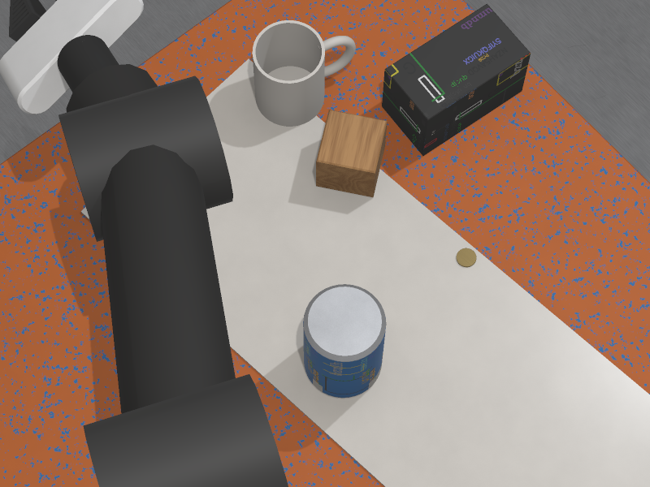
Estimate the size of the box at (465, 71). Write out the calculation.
Actual span ≈ 14.8 cm
Edge pixels: (392, 119), (517, 38)
Span in the image = √((517 - 392)² + (119 - 38)²) = 149 px
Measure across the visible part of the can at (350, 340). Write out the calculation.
Actual span ≈ 7.1 cm
Edge pixels: (304, 340), (383, 340)
Span in the image = 383 - 304 = 79 px
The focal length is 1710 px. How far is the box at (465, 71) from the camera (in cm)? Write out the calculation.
Depth = focal length · actual span / span in the image = 1710 · 14.8 / 149 = 169.9 cm
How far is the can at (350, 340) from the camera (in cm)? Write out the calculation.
Depth = focal length · actual span / span in the image = 1710 · 7.1 / 79 = 153.7 cm
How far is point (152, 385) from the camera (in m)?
1.041
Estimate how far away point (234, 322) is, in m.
1.635
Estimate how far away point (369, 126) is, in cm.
165.4
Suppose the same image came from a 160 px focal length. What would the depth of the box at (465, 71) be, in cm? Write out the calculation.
Depth = focal length · actual span / span in the image = 160 · 14.8 / 149 = 15.9 cm
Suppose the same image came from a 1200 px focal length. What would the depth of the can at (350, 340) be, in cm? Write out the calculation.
Depth = focal length · actual span / span in the image = 1200 · 7.1 / 79 = 107.8 cm
